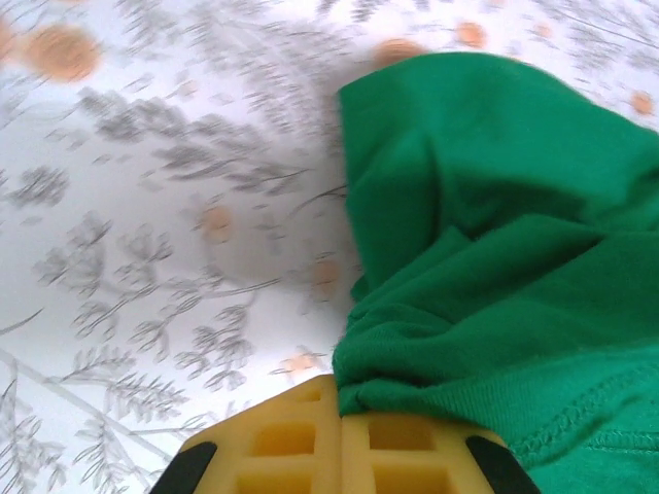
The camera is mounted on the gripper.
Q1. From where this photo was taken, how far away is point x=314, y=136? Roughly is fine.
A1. approx. 21cm

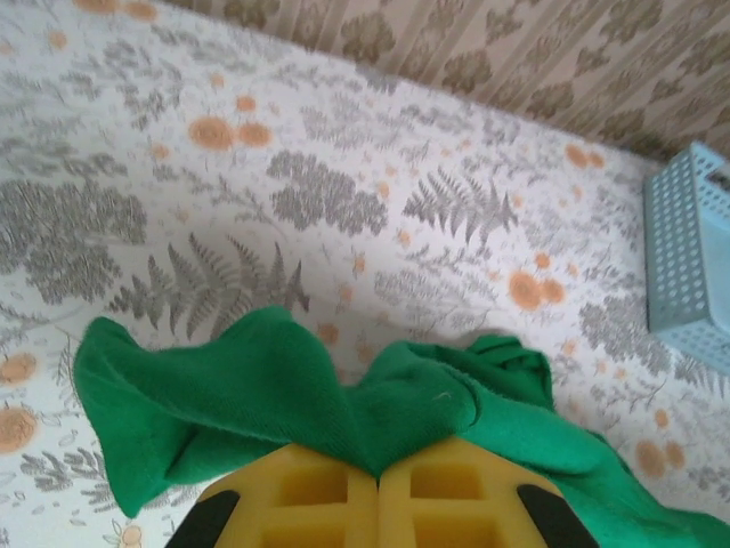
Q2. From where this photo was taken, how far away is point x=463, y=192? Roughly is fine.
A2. approx. 52cm

